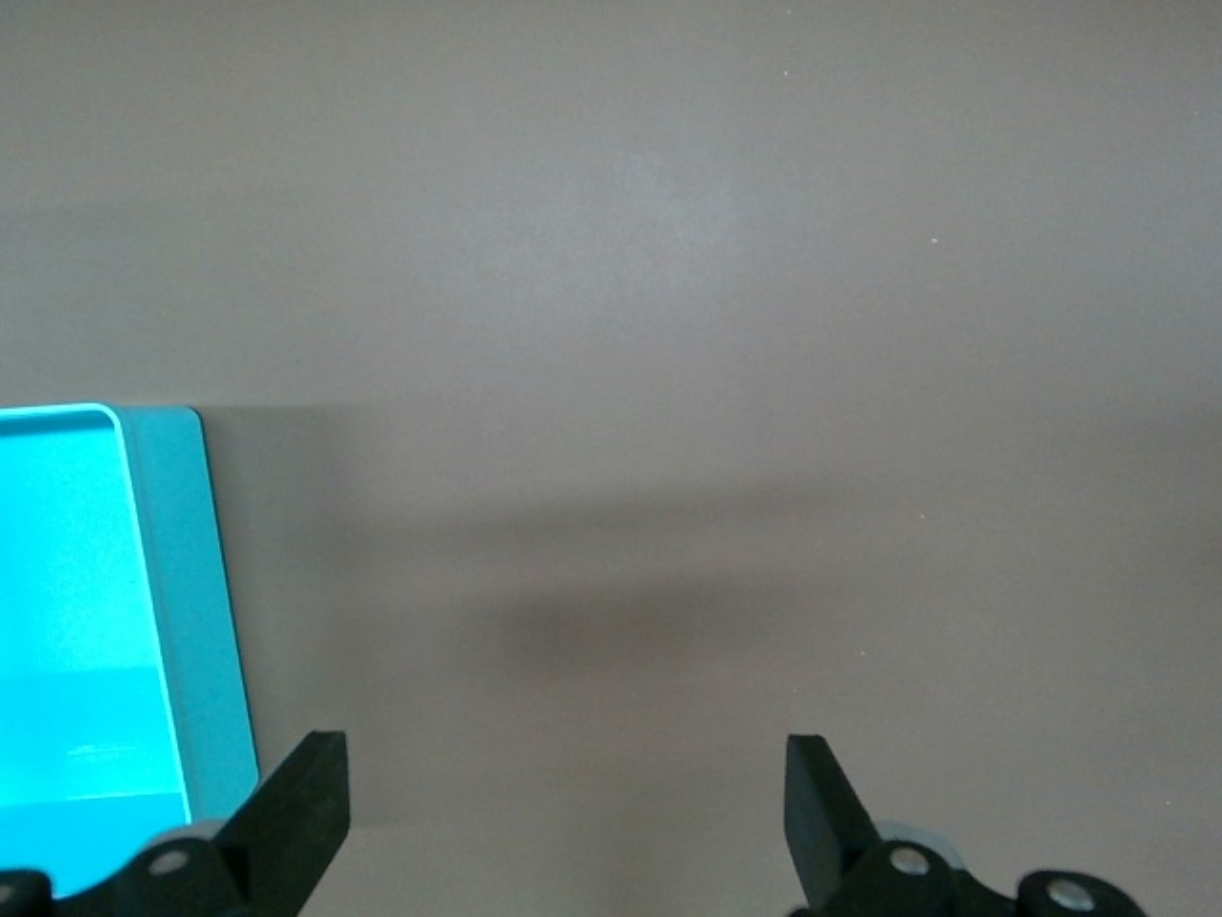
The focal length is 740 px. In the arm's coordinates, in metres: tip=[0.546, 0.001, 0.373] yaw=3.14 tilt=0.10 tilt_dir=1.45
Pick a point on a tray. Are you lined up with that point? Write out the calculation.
Tray: at (191, 572)
Where the gripper would land: (608, 456)
Gap right in the image ≈ -0.285 m
Gap up in the image ≈ -0.065 m
Image right, in the arm's axes = (cos(yaw), sin(yaw)) = (cos(3.14), sin(3.14)) = (-1.000, 0.002)
Image up, in the arm's axes = (-sin(yaw), cos(yaw)) = (-0.002, -1.000)
Move = gap right · image right + gap up · image up = -0.285 · (-1.000, 0.002) + (-0.065) · (-0.002, -1.000) = (0.285, 0.064) m
Target = tip + move = (0.546, 0.001) + (0.285, 0.064) = (0.831, 0.065) m
Distance to move = √(0.285² + 0.064²) = 0.292 m
Lined up (within 0.02 m)? 0.292 ≥ 0.02, so no
